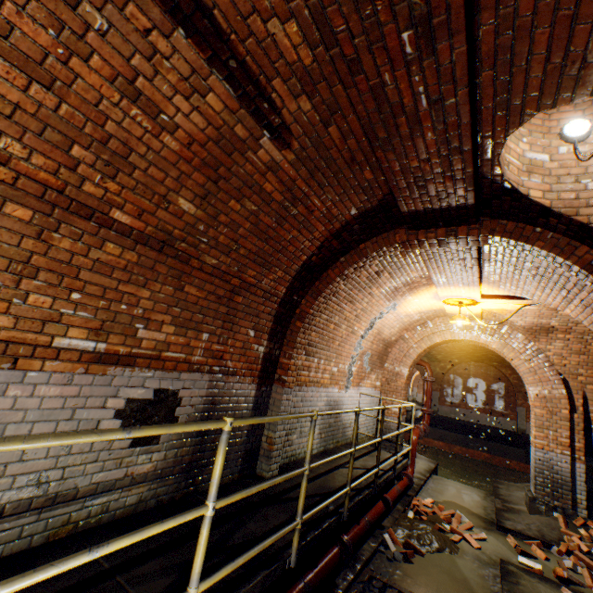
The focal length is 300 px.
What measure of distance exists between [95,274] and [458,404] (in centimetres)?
2396

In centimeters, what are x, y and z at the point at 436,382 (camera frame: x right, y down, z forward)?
(1030, 629, 2175)

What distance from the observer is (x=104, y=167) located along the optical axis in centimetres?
223

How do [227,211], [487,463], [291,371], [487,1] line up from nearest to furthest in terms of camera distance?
[487,1] → [227,211] → [291,371] → [487,463]

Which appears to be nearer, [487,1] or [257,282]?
[487,1]

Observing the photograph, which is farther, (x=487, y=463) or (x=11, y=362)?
(x=487, y=463)

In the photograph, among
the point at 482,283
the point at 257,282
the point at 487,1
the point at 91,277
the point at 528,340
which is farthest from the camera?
the point at 528,340

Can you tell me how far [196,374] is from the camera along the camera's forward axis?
3.45m

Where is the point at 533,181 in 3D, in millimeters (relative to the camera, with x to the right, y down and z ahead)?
(2473, -1205, 3098)

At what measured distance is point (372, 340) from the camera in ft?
26.2

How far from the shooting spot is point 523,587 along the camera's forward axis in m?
4.25

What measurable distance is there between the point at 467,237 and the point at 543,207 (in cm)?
85

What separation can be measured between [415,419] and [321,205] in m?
23.4

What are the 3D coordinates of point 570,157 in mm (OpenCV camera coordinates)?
(2859, -1446, 3096)

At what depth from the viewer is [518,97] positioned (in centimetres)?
214

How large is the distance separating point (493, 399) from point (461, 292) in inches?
716

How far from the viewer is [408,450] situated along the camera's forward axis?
689 cm

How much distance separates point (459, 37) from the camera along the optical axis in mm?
1805

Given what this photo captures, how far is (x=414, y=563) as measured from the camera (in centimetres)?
459

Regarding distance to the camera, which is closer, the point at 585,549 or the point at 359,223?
the point at 359,223

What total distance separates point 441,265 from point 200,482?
16.0 feet

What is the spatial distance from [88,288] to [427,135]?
313 cm

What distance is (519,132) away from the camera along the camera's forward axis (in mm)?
3199
